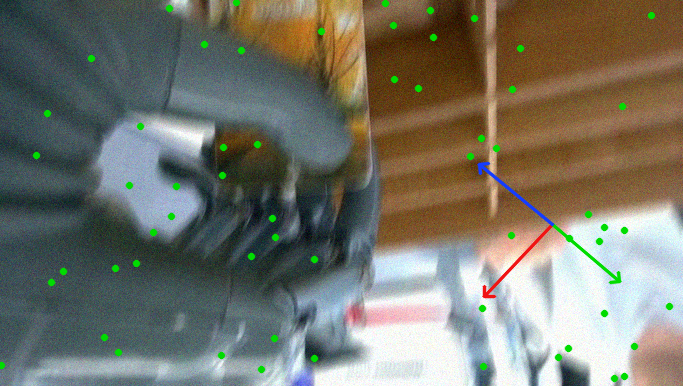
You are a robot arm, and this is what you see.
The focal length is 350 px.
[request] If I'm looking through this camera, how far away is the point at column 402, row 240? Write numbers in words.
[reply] Two hundred thirty-one millimetres
